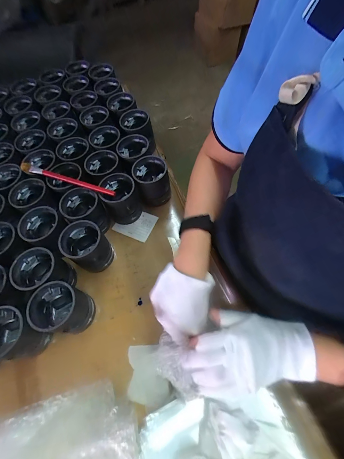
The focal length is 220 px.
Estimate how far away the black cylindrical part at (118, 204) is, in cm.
57.9
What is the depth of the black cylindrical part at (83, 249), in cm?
51.7
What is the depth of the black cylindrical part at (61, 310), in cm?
45.9
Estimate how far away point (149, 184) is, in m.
0.551
